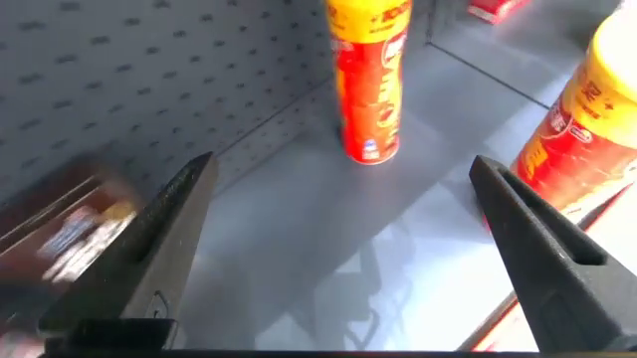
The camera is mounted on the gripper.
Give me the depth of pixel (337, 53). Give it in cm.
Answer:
26.7cm
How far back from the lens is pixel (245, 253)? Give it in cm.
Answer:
35.8cm
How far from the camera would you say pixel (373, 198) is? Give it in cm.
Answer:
36.6cm
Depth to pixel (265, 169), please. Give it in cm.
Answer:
40.7cm
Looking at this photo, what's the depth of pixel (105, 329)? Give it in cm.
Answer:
6.2cm
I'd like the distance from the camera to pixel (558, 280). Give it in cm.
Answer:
7.9cm
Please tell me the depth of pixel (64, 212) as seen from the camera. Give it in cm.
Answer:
23.5cm
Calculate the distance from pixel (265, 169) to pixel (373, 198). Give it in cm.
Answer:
13.9cm
